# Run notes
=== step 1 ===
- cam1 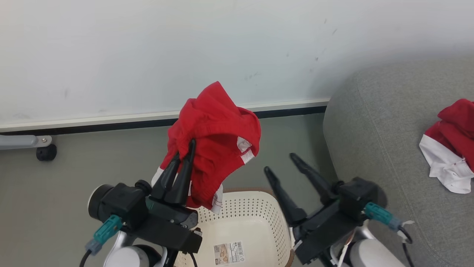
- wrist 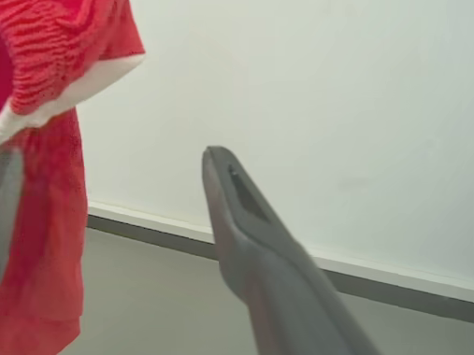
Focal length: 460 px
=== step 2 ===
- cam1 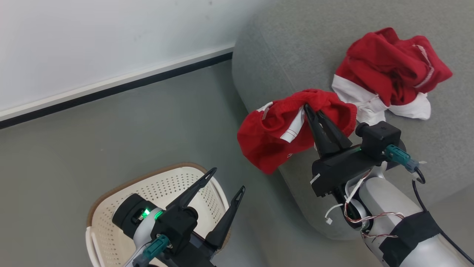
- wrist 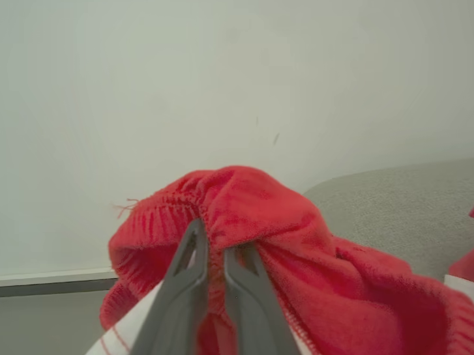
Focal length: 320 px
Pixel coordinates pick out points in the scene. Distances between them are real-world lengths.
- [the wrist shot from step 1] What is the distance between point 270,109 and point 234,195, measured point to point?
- 22.2in
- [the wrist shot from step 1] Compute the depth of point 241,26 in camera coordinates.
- 23.4in
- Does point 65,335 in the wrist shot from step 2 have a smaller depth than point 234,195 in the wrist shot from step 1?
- No
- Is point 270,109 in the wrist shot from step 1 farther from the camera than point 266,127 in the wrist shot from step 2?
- Yes
